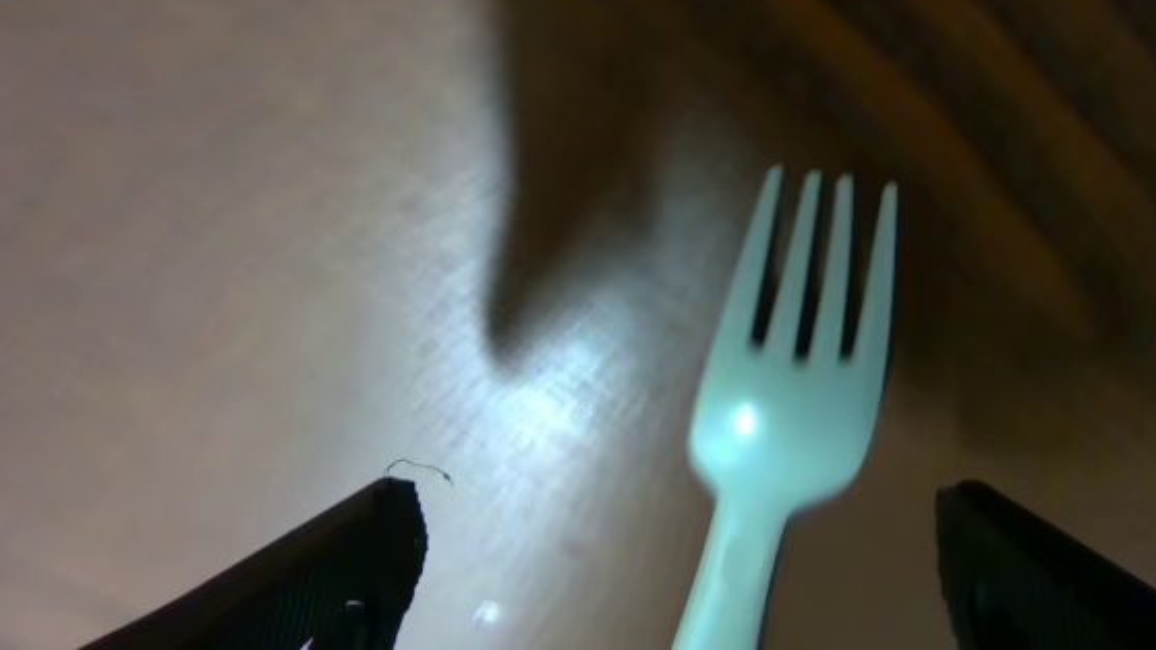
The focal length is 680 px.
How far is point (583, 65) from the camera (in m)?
0.086
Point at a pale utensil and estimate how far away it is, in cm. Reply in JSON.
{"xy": [784, 404], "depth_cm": 9.2}
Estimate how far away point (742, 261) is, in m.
0.095
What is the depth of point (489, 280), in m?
0.103
